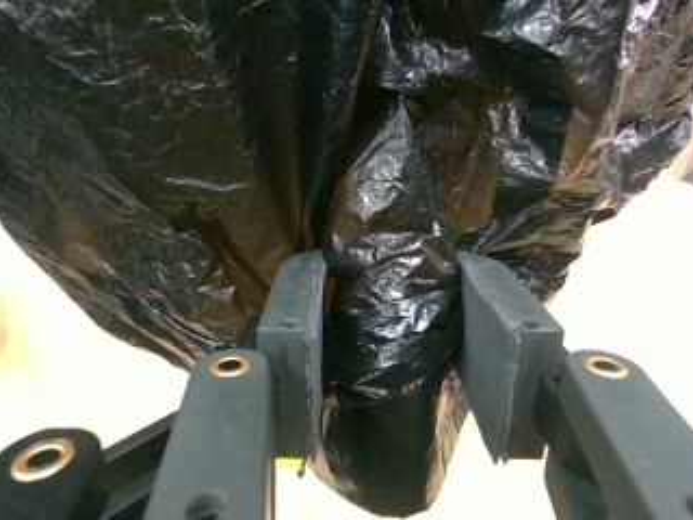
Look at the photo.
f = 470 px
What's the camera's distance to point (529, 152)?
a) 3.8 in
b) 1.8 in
a
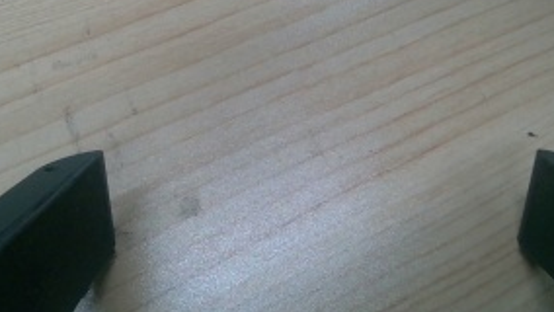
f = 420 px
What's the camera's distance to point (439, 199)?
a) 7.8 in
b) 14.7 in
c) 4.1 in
c
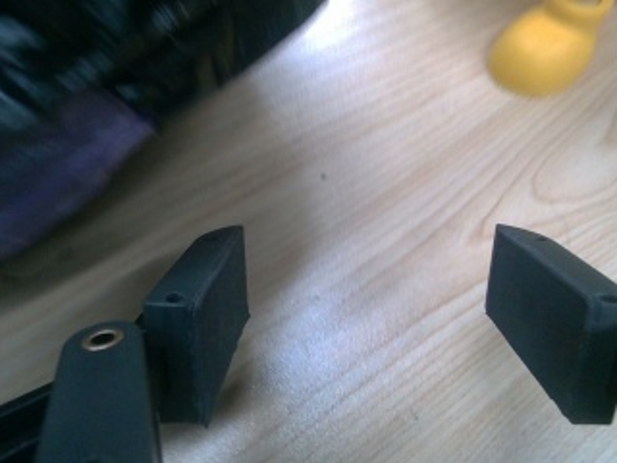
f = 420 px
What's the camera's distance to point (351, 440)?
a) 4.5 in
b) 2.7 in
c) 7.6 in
a
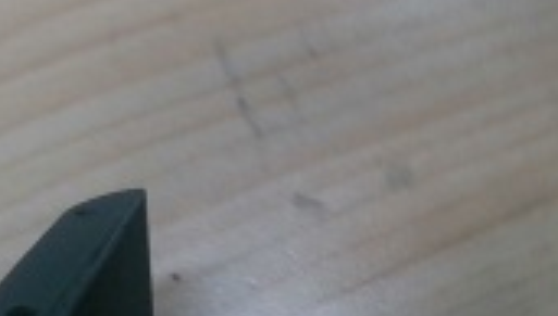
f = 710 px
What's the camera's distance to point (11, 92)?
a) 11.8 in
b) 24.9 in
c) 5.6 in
c
